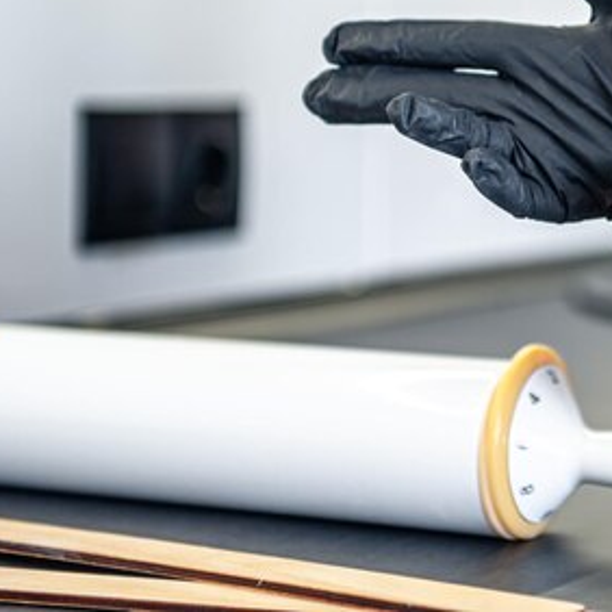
How far off is the black electrical outlet at (x=159, y=172) from whoever took this picture? (Unit: centimeters) No need to be exact. approx. 153cm
